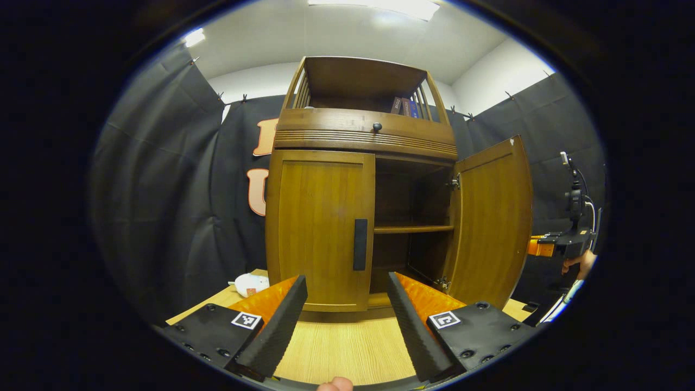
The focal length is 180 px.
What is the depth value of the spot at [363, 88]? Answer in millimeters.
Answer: Somewhere near 760 millimeters.
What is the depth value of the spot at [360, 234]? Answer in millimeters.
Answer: Somewhere near 413 millimeters.
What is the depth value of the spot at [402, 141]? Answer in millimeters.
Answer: Somewhere near 471 millimeters.
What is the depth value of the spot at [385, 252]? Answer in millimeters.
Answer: Somewhere near 855 millimeters.
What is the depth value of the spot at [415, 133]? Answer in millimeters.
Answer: Somewhere near 478 millimeters.
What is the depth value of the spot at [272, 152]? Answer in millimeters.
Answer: Somewhere near 432 millimeters.
